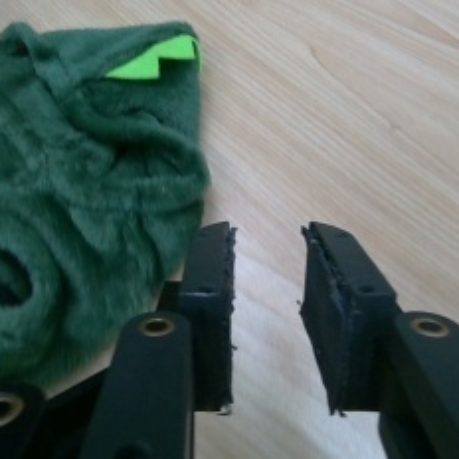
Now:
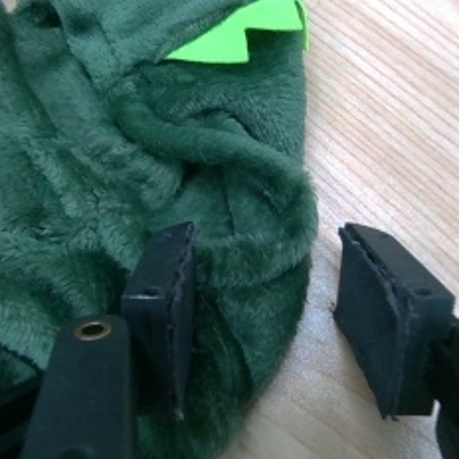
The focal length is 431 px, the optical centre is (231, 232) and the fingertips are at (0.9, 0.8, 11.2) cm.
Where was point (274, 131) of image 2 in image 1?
[177, 122]
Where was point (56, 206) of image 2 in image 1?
[22, 165]
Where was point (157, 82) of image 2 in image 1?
[98, 92]
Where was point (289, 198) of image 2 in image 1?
[187, 161]
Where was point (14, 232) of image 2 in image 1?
out of view
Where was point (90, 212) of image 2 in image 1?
[44, 166]
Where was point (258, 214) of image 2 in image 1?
[168, 172]
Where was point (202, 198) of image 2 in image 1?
[129, 168]
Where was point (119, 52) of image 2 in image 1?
[72, 73]
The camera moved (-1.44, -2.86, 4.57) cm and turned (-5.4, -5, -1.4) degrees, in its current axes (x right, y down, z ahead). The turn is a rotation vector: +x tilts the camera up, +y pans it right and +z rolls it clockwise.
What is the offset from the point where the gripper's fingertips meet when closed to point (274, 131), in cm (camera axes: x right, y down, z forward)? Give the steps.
Same point in image 1: (177, 122)
Lens distortion: small
Corrected for the turn = (177, 122) rotated by (5.4, 5, 1.4) degrees = (217, 78)
Disparity in x = 217 - 274 = -57 px
Pixels from centre = 217 - 231 = -14 px
Depth = (focal length × move right - pixels from centre × move ahead) / disparity = (431 × (-1.44) - (-14) × 4.57) / (-57) = (-620.64 - (-63.98)) / (-57) = -556.66 / (-57) = 9.8 cm
Right of the camera = (x - centre x) × depth / focal length = (274 - 231) × 9.8 / 431 = 1.0 cm
Down from the camera = (y - centre y) × depth / focal length = (131 - 232) × 9.8 / 431 = -2.3 cm
From the fingertips = (right, down, depth) - fingertips = (1.0, -2.3, 9.8) - (0.9, 0.8, 11.2) = (0.1, -3.1, -1.4) cm
Between the fingers? no
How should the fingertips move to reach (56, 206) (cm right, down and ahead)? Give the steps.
Same point in image 1: (22, 165)
Lens distortion: small
Corrected for the turn = (22, 165) rotated by (5.4, 5, 1.4) degrees = (65, 121)
Disparity in y = 121 - 206 = -85 px
Pixels from centre = 121 - 232 = -111 px
Depth = (focal length × move down - pixels from centre × move ahead) / disparity = (431 × (-2.86) - (-111) × 4.57) / (-85) = (-1232.66 - (-507.27)) / (-85) = -725.39 / (-85) = 8.5 cm
Right of the camera = (x - centre x) × depth / focal length = (56 - 231) × 8.5 / 431 = -3.5 cm
Down from the camera = (y - centre y) × depth / focal length = (206 - 232) × 8.5 / 431 = -0.5 cm
From the fingertips = (right, down, depth) - fingertips = (-3.5, -0.5, 8.5) - (0.9, 0.8, 11.2) = (-4.4, -1.3, -2.7) cm
Between the fingers? no
